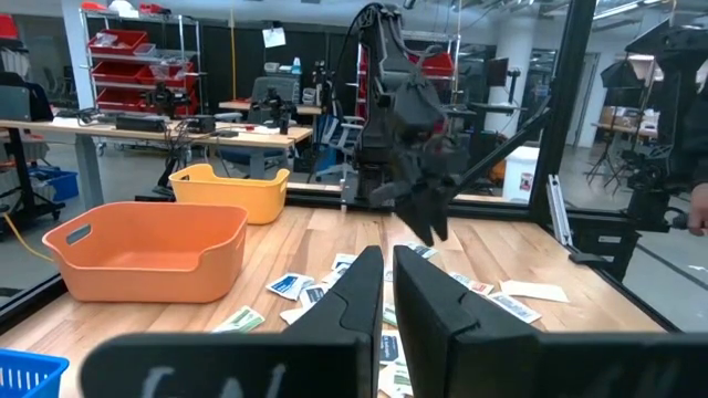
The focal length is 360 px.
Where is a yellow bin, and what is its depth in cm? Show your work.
Pixel: (202, 188)
Opposite edges: (174, 190), (284, 197)
Apparent span = √((284 - 174)² + (197 - 190)²) = 110 px
Actual span ≈ 19.2 cm
Distance = focal length · actual span / apparent span = 360 · 19.2 / 110 = 62.8 cm
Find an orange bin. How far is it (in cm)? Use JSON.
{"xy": [141, 252], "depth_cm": 50.9}
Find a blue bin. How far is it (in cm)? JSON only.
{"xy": [30, 370], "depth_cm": 25.4}
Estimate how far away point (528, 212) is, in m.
0.766
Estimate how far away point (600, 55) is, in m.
4.762
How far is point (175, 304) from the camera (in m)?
0.412
